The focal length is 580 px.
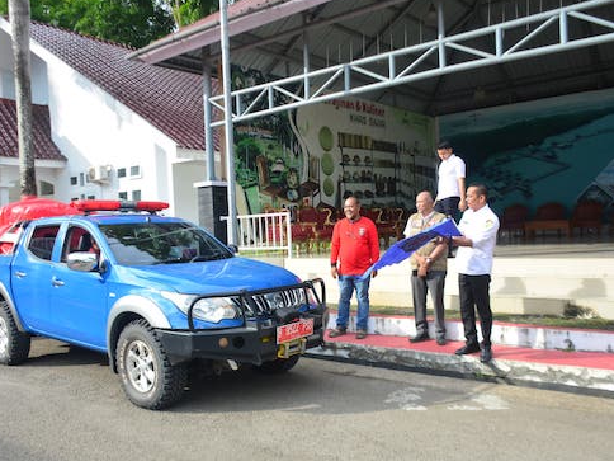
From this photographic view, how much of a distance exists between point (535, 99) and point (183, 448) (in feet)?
60.5

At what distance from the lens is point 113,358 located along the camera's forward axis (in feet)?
17.3

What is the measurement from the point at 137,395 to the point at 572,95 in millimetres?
17967

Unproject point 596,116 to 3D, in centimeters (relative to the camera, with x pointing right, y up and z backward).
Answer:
(909, 358, -1853)

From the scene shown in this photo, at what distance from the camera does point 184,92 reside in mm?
18840

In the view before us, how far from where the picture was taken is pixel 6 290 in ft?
21.9

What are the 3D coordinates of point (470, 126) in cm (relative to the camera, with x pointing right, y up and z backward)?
(577, 368, -2076)

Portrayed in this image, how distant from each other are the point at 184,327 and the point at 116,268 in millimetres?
1085

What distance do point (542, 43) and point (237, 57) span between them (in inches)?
334

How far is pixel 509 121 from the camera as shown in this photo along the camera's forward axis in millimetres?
20067

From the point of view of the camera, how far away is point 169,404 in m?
4.90

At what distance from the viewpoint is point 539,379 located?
5.75 meters

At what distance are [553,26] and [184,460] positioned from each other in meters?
14.3

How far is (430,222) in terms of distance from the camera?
676cm

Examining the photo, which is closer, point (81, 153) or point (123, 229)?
point (123, 229)

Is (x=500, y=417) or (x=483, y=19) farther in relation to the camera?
(x=483, y=19)

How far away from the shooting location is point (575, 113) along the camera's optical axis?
1886 cm

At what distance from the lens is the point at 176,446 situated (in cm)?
417

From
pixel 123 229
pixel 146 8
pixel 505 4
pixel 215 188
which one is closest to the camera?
pixel 123 229

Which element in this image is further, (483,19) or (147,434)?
(483,19)

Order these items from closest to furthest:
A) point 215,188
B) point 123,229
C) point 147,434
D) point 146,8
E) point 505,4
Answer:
point 147,434 < point 123,229 < point 215,188 < point 505,4 < point 146,8

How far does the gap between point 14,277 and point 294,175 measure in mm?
9475

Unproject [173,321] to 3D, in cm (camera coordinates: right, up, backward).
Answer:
(-111, -76, -477)
